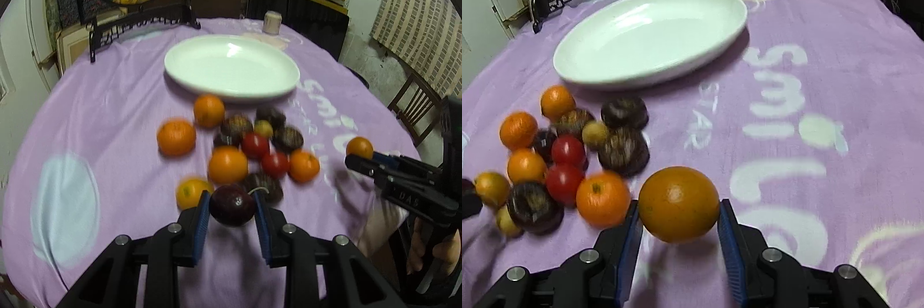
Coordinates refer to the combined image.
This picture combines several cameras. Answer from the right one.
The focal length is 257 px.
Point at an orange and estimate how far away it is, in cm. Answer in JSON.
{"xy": [678, 203], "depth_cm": 10.0}
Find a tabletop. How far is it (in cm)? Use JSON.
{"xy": [873, 79], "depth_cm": 19.9}
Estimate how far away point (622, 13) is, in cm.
38.0
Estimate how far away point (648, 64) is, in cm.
27.7
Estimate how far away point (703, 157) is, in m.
0.19
